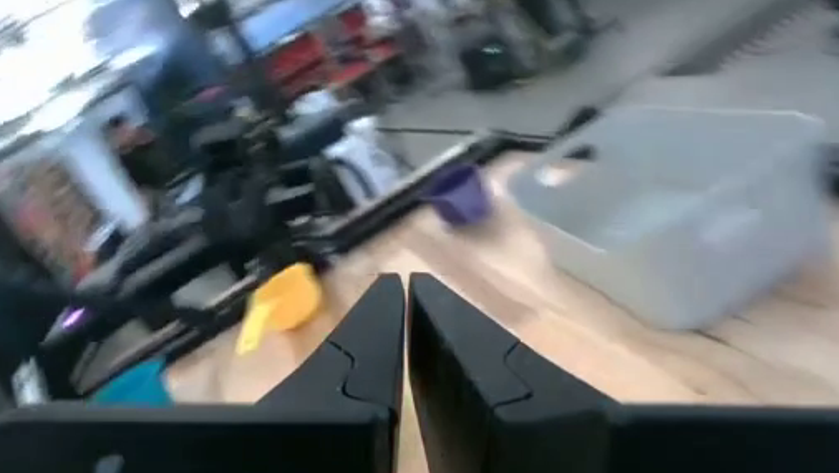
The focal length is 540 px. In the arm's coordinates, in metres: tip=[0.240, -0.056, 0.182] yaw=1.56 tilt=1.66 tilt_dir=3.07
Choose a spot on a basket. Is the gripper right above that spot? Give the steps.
Basket: pixel (682, 221)
Spot straight below the gripper: below the image
Offset right in the image ≈ 0.128 m
Offset up in the image ≈ 0.186 m
Image right, in the arm's axes = (cos(yaw), sin(yaw)) = (cos(1.56), sin(1.56)) = (0.011, 1.000)
Image up, in the arm's axes = (-sin(yaw), cos(yaw)) = (-1.000, 0.011)
Move = offset right × image right + offset up × image up = 0.128 × (0.011, 1.000) + 0.186 × (-1.000, 0.011) = (-0.185, 0.130) m
Target = tip + move = (0.240, -0.056) + (-0.185, 0.130) = (0.055, 0.074) m
Length of the move = √((-0.185)² + 0.130²) = 0.226 m
Lined up (within 0.02 m)? 0.226 ≥ 0.02, so no
